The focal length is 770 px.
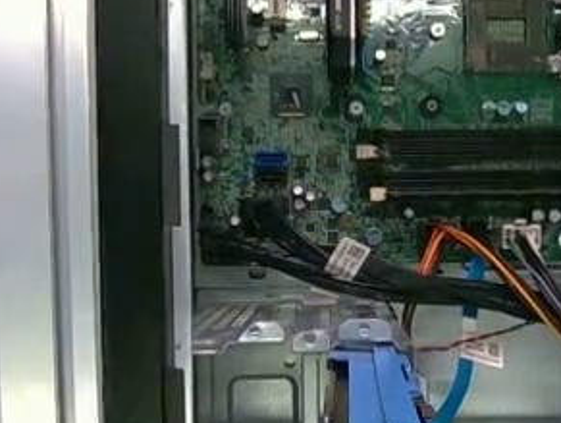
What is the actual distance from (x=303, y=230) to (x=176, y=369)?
161mm

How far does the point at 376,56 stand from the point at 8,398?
0.883ft

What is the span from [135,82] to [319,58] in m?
0.17

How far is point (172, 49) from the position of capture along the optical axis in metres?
0.25

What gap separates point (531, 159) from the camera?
15.09 inches

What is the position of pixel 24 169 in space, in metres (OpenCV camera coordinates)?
(-0.138, -0.023, 0.424)

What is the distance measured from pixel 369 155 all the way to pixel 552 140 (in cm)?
9.6

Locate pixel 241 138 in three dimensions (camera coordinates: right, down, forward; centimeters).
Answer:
(-1.9, -3.7, 39.7)

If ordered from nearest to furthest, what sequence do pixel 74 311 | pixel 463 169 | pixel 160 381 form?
pixel 160 381, pixel 463 169, pixel 74 311

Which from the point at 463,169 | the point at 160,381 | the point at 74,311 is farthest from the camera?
the point at 74,311

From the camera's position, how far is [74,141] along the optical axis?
16.65 inches

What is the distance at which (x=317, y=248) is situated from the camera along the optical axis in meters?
0.33

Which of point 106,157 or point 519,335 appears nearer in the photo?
point 106,157

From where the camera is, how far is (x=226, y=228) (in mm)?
390

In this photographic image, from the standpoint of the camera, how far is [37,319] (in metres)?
0.42

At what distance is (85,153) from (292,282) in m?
0.13

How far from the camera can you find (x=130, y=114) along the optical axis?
24.0cm

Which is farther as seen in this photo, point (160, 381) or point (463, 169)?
point (463, 169)

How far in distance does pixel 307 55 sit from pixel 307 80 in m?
0.01

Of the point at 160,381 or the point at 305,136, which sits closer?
the point at 160,381

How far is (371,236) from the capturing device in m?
0.39

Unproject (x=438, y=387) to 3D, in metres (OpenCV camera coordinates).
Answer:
(0.085, 0.094, 0.402)

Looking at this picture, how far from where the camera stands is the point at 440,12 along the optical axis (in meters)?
0.39
